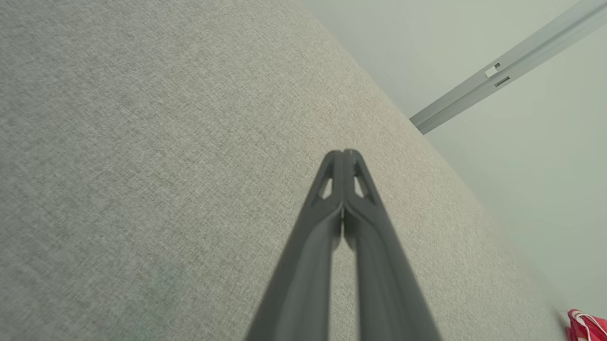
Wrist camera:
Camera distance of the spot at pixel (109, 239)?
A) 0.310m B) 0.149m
B
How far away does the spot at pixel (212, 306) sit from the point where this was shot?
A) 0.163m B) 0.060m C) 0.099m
A
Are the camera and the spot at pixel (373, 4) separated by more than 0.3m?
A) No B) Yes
B
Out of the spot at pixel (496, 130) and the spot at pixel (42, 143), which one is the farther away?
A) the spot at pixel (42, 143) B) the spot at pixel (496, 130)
B
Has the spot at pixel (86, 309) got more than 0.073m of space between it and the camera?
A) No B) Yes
B
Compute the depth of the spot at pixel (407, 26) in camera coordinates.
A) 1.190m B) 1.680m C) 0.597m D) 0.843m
C
